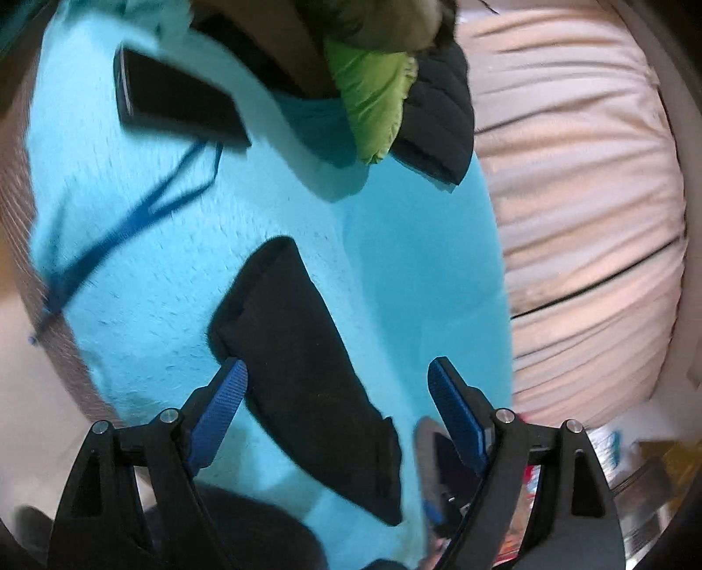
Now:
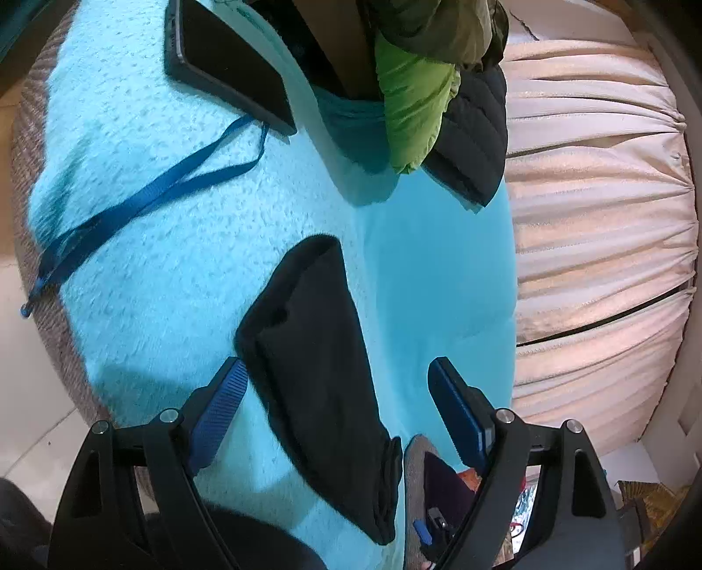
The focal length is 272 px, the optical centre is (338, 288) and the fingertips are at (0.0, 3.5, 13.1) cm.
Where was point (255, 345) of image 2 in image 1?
[220, 338]
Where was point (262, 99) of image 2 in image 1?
[212, 122]
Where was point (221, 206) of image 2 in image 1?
[183, 226]
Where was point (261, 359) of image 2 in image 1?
[228, 351]
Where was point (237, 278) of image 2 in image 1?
[203, 285]
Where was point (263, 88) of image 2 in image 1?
[212, 112]
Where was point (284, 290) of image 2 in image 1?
[246, 291]
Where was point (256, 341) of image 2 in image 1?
[221, 334]
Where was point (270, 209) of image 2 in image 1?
[230, 221]
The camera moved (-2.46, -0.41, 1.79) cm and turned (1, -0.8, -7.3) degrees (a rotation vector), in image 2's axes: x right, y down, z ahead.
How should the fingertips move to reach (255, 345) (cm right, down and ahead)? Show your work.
In image 1: (220, 338)
Lens distortion: too large to triangulate
Estimated depth ~ 11.6 cm
Right of the camera ~ -3.7 cm
Down from the camera ~ 2.6 cm
From the fingertips = (right, down, depth) - fingertips = (-3.7, 2.6, 11.6) - (0.0, 3.5, 13.1) = (-3.7, -0.9, -1.5) cm
Between the fingers? maybe
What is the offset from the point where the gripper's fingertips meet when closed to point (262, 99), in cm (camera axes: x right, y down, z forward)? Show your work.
In image 1: (212, 122)
Lens distortion: too large to triangulate
Estimated depth ~ 14.6 cm
Right of the camera ~ -5.1 cm
Down from the camera ~ -12.8 cm
From the fingertips = (right, down, depth) - fingertips = (-5.1, -12.8, 14.6) - (0.0, 3.5, 13.1) = (-5.1, -16.3, 1.5) cm
Between the fingers? no
